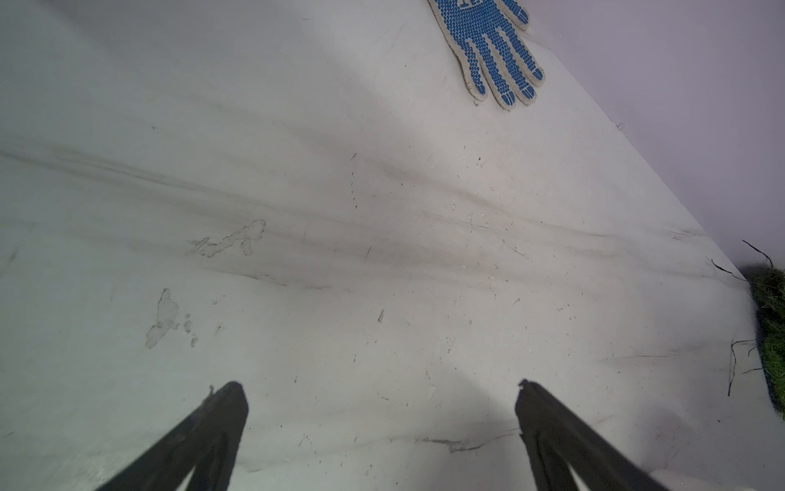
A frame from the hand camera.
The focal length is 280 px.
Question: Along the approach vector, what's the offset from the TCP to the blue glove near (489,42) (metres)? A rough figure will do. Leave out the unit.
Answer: 0.31

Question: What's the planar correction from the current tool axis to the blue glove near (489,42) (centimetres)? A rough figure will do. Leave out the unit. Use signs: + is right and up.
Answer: 12, 13

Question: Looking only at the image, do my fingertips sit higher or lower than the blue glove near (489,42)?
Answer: lower

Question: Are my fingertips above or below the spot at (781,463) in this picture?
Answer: above

